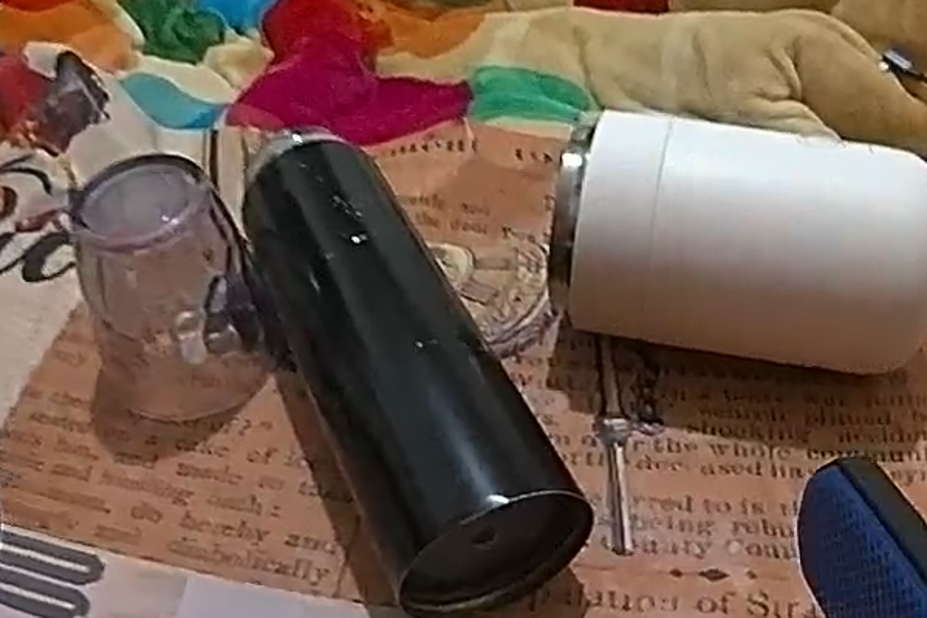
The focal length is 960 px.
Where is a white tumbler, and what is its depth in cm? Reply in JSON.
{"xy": [732, 240], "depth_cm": 30.8}
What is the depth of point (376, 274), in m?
0.328
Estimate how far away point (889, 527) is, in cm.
9.3
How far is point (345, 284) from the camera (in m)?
0.328
